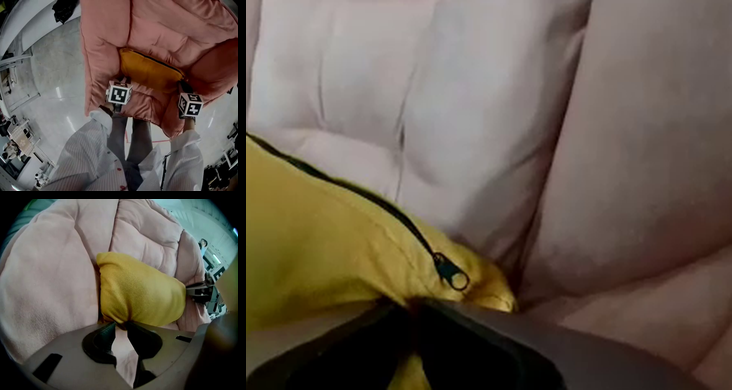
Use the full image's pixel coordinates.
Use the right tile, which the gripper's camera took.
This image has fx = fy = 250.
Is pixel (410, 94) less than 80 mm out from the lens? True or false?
False
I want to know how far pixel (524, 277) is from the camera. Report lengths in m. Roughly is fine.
About 0.15 m.
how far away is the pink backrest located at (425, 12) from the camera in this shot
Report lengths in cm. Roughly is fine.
Roughly 16 cm.
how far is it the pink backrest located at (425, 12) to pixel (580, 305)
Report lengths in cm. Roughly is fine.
It comes to 21 cm.
